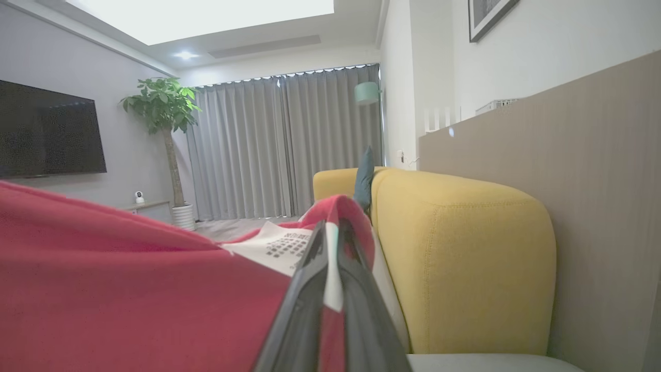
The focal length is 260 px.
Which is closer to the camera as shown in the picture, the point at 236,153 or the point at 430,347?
the point at 430,347

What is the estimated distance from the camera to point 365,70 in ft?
11.925

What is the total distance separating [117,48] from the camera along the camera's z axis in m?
2.756

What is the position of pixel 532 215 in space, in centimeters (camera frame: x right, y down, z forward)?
(42.9, 1.9, 53.1)

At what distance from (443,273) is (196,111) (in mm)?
4024

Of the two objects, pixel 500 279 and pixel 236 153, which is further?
pixel 236 153

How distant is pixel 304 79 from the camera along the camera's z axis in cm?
372.1

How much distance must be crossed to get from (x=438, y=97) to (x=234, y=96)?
10.461 feet

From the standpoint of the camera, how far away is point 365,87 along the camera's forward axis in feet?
10.201

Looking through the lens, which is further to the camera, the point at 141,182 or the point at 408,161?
the point at 141,182

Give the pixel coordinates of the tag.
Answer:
[281, 248]

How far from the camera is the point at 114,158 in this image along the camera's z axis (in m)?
2.699

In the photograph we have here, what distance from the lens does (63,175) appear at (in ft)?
6.944

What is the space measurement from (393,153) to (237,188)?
2541 mm

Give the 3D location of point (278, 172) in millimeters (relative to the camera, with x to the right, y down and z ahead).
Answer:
(-810, -534, 3932)

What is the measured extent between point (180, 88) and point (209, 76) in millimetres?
778

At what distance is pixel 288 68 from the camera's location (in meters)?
3.678

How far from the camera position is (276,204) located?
4020 mm
